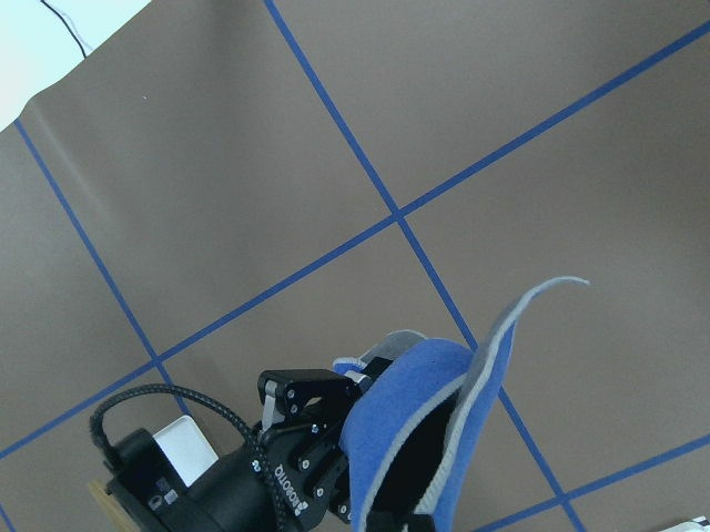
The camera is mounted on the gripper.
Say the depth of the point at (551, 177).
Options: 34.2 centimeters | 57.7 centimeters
57.7 centimeters
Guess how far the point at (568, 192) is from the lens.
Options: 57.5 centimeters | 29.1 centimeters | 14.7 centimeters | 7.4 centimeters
57.5 centimeters
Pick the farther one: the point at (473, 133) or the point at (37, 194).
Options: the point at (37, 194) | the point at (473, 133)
the point at (37, 194)
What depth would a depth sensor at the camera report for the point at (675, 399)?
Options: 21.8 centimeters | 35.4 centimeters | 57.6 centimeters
57.6 centimeters
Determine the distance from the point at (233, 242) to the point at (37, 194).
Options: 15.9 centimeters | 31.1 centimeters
31.1 centimeters
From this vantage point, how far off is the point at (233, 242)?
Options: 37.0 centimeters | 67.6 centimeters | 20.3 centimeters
67.6 centimeters
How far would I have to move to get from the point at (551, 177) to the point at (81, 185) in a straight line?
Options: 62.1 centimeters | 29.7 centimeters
62.1 centimeters
